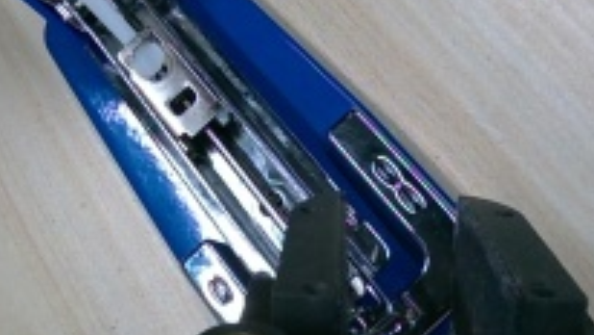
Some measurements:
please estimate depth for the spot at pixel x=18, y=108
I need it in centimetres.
18.6cm

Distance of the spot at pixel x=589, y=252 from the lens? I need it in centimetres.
13.0cm

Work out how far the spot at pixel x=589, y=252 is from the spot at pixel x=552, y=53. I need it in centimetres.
4.8cm

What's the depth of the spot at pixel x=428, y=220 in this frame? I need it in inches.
5.0in

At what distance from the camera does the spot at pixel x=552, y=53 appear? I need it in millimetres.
145mm

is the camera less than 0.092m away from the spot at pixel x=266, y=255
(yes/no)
no

